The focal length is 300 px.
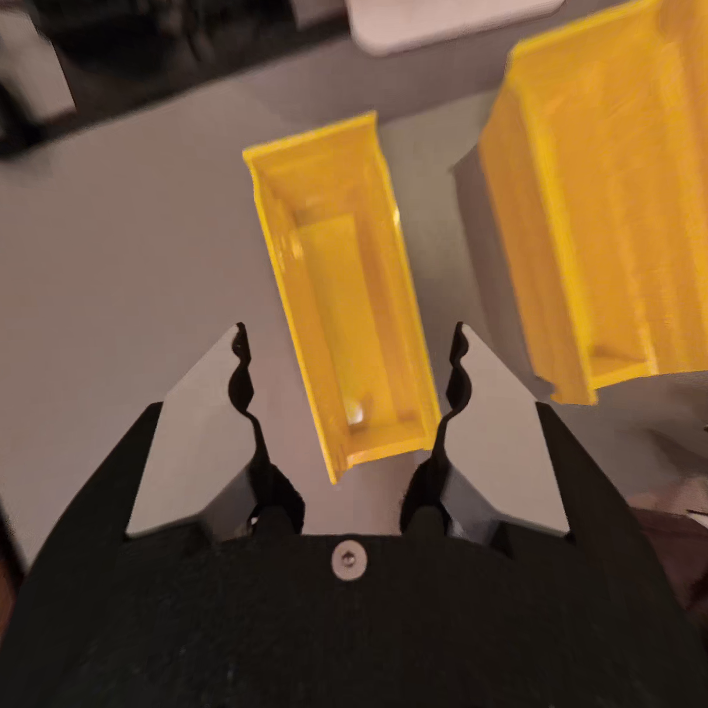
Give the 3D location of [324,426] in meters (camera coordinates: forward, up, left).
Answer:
(0.262, -0.064, 0.026)

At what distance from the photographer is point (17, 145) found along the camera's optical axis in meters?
0.319

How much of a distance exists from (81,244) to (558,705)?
48.5 cm

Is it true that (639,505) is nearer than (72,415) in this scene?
No

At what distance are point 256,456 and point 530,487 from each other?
0.063 m

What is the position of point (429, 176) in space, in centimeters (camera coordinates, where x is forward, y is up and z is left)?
(32.4, 19.3, -8.2)

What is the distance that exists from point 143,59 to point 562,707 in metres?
0.518

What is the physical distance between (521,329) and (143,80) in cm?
49.6

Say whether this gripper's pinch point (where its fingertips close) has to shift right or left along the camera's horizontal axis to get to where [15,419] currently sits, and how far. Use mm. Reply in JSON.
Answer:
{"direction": "left", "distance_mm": 415}

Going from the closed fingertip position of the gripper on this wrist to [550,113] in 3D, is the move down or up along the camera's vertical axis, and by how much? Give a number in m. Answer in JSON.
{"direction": "up", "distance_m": 0.229}

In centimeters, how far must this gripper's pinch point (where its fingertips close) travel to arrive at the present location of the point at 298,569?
11.6

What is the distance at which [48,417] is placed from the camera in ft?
1.191

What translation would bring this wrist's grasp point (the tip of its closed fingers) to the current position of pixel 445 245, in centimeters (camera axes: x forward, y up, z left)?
(17.9, 10.7, -10.2)

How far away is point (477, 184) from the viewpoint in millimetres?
323

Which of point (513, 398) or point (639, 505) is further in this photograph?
point (639, 505)

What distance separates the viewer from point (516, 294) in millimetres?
333

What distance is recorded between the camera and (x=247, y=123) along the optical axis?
0.322m

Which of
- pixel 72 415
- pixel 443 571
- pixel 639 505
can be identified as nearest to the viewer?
pixel 443 571

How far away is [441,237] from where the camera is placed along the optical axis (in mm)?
331

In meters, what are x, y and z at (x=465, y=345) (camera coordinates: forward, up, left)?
(0.115, 0.003, -0.043)

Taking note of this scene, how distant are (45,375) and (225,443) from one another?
443mm

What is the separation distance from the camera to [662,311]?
0.869 ft

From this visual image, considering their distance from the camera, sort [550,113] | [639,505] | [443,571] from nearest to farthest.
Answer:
[443,571] → [550,113] → [639,505]

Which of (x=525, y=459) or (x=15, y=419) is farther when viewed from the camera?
(x=15, y=419)

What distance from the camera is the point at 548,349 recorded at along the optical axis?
29.3 cm

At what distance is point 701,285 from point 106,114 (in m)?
0.587

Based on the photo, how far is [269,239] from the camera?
23.7 cm
